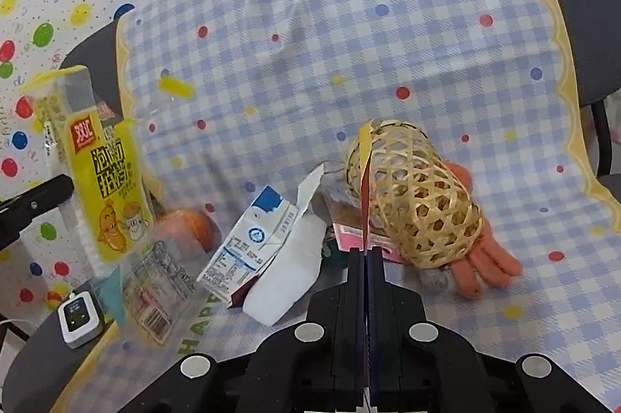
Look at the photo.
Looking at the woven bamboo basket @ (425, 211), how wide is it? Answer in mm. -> 69 mm
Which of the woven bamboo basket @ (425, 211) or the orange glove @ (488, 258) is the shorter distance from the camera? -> the woven bamboo basket
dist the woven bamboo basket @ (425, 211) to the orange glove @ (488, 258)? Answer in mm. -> 97 mm
